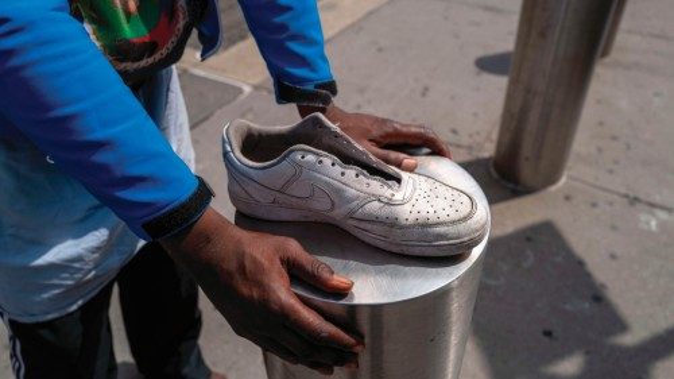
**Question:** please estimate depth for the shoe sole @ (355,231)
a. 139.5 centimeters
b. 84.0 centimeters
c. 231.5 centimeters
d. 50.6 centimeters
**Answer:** b.

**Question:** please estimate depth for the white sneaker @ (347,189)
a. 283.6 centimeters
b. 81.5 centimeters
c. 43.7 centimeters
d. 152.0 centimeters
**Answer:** b.

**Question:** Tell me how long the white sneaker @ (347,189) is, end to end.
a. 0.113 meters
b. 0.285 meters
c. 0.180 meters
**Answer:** b.

